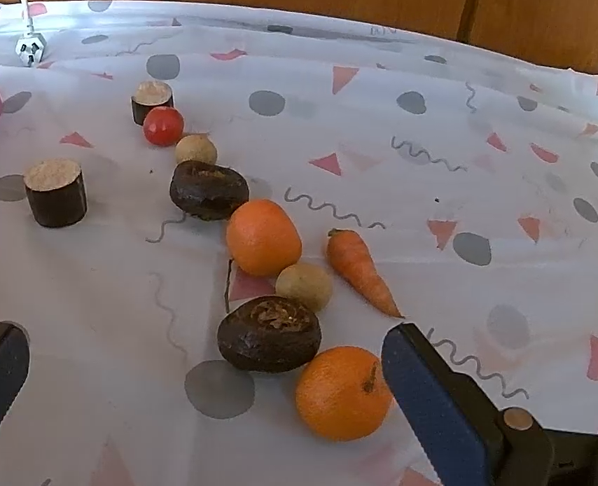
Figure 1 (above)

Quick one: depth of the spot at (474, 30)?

49.3 centimeters.

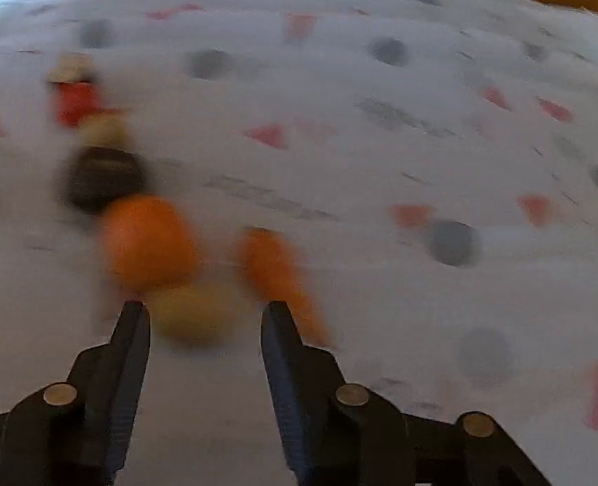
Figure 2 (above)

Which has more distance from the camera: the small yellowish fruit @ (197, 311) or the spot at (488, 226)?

The spot at (488, 226).

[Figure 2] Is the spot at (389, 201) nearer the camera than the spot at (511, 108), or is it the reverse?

The spot at (389, 201).

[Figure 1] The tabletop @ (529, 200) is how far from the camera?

32.5 centimeters.

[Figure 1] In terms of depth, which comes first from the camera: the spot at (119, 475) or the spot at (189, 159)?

The spot at (119, 475).

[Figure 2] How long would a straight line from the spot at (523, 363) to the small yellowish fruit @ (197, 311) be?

14.5 centimeters.

